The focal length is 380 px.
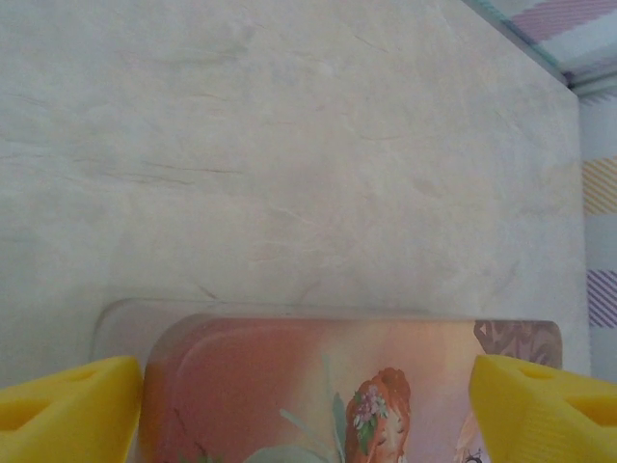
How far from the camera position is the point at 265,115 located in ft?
0.665

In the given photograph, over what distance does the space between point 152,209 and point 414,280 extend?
0.193 meters

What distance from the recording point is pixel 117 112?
0.156 metres

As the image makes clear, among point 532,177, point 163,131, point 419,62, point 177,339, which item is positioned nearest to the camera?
point 177,339

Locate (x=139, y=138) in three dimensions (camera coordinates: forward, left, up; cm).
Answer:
(16.1, 7.0, 4.0)

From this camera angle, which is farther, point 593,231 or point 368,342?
point 593,231

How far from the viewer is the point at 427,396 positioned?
0.453 feet

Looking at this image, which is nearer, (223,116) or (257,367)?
(257,367)

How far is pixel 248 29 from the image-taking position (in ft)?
0.652

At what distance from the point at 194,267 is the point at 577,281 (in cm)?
55.5

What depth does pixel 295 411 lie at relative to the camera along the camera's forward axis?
0.333ft

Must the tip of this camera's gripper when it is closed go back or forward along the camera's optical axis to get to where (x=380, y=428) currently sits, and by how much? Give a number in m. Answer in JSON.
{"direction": "forward", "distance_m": 0.028}

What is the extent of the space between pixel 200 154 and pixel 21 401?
0.129 metres

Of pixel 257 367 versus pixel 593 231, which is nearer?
pixel 257 367

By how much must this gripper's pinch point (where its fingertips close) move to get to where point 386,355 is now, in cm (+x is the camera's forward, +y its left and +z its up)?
(3.4, -2.7, -0.6)

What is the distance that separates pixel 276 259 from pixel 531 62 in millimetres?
443

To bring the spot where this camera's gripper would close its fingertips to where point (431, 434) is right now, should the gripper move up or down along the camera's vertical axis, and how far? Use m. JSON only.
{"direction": "down", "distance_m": 0.039}

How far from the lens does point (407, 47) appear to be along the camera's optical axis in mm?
289

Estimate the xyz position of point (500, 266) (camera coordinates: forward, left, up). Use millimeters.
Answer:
(370, -195, -33)

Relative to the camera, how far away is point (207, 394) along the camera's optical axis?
0.088m

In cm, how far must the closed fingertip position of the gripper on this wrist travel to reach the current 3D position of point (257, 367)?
1.3

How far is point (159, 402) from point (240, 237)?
11.2 centimetres

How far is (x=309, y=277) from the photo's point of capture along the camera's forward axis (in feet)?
0.711

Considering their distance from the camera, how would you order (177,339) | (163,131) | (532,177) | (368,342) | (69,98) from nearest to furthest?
1. (177,339)
2. (368,342)
3. (69,98)
4. (163,131)
5. (532,177)

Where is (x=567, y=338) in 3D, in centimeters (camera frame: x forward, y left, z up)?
(48.3, -34.1, -13.6)

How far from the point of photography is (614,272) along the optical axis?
570 millimetres

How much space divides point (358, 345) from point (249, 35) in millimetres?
168
